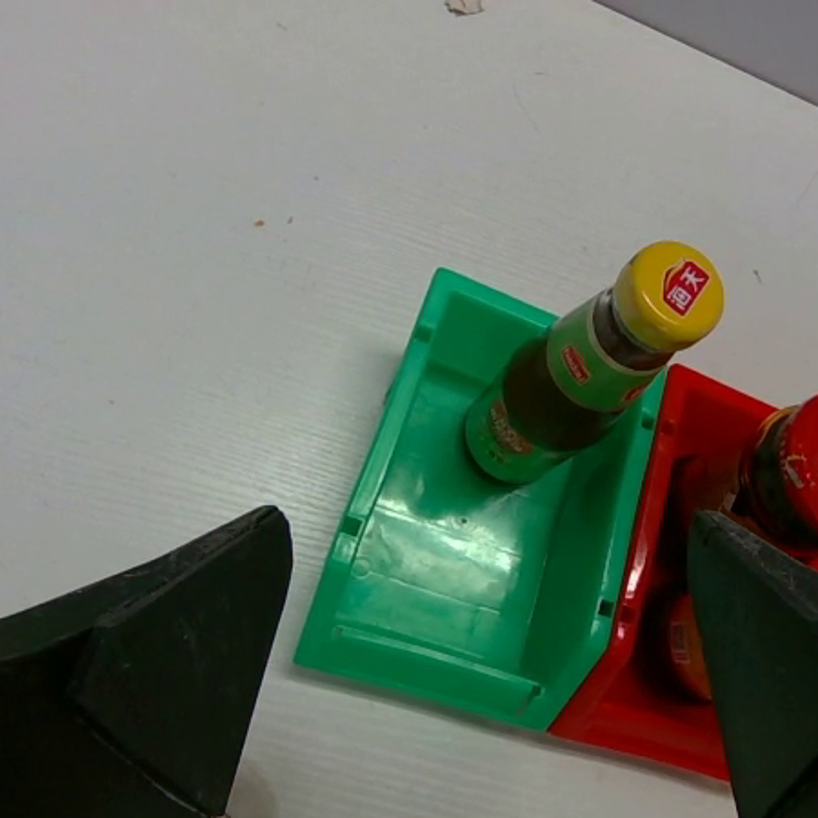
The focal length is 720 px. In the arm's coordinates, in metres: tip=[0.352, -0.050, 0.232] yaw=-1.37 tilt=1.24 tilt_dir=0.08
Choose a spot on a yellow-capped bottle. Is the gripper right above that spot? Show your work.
Yellow-capped bottle: pixel (571, 380)
Going straight down, the gripper lands at: (356, 615)
Error right in the image ~ 0.055 m
Error up in the image ~ 0.074 m
Image right, in the arm's axes = (cos(yaw), sin(yaw)) = (cos(-1.37), sin(-1.37)) = (0.199, -0.980)
Image up, in the arm's axes = (-sin(yaw), cos(yaw)) = (0.980, 0.199)
Move = error right * image right + error up * image up = 0.055 * (0.199, -0.980) + 0.074 * (0.980, 0.199) = (0.083, -0.039) m
Goal = tip + move = (0.352, -0.050) + (0.083, -0.039) = (0.435, -0.089) m
Length of the move = sqrt(0.083**2 + (-0.039)**2) = 0.092 m
Lined up (within 0.02 m)? 0.092 >= 0.02, so no
